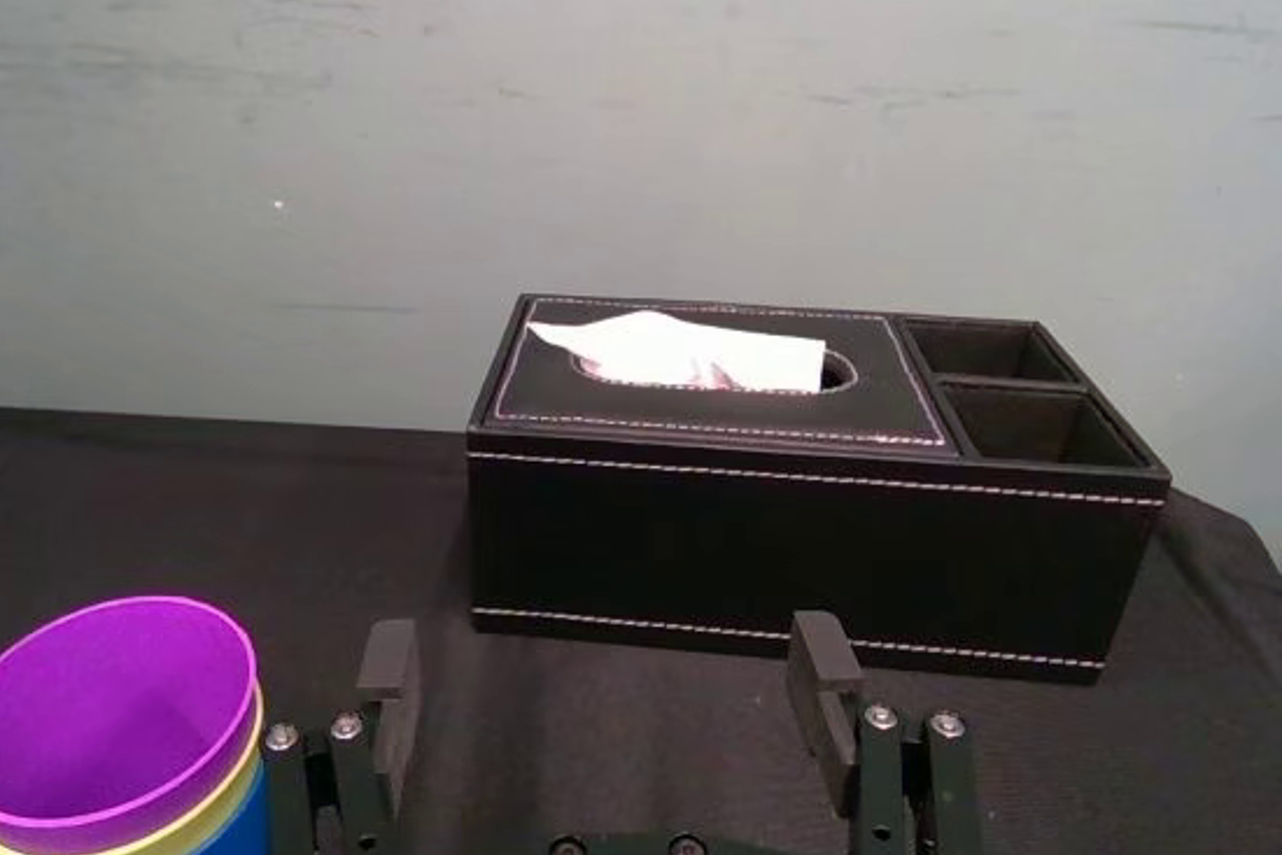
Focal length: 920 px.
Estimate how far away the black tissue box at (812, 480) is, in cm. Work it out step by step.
Physical size: about 23.5 cm
Edges: (469, 450), (1157, 511)
Size in the image = sqrt((1157 - 469)^2 + (511 - 450)^2) = 691 px
Distance from the camera = focal length * physical size / size in the image = 920 * 23.5 / 691 = 31.3 cm
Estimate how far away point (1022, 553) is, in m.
0.320
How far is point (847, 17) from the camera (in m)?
0.628
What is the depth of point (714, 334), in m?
0.367
